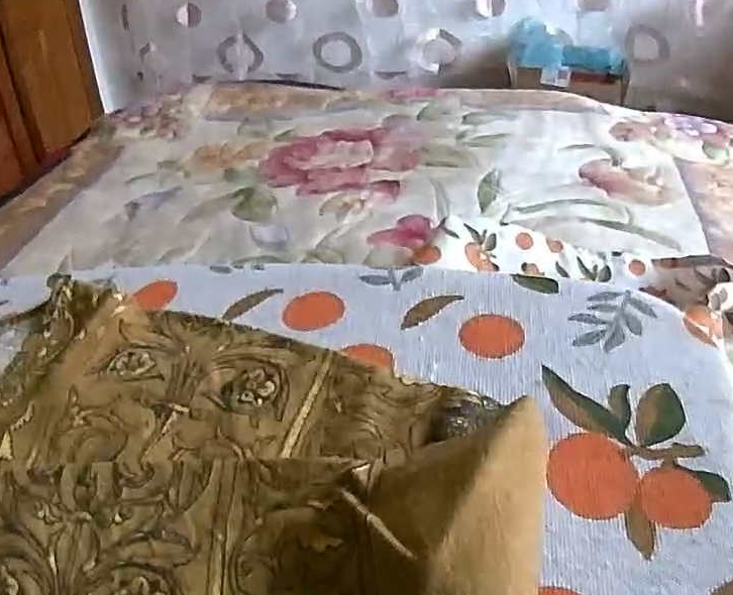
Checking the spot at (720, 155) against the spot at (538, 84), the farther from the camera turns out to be the spot at (538, 84).
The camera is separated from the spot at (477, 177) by 0.84 metres.
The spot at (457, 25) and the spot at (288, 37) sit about 0.49 metres from each other.
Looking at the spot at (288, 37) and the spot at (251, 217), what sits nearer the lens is the spot at (251, 217).
